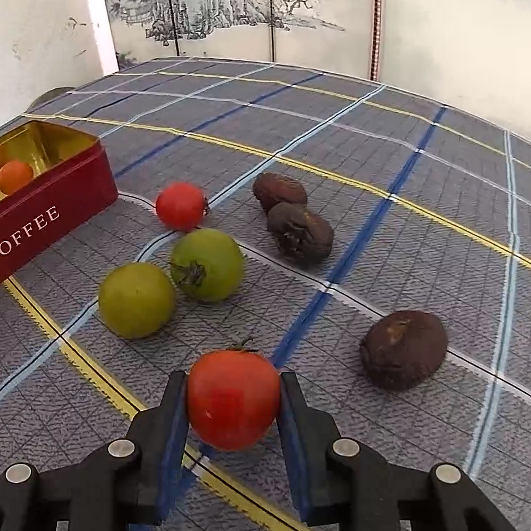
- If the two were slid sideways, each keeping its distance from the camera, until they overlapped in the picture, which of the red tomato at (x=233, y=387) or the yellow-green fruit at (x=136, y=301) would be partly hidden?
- the yellow-green fruit
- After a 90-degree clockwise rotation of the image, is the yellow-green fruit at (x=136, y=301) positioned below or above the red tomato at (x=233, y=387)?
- above
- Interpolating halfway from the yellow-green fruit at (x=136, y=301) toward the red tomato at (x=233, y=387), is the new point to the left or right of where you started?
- right
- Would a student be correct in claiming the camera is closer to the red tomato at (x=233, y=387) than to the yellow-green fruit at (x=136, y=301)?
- yes
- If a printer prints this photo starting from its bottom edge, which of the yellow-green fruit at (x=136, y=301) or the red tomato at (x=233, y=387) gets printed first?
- the red tomato
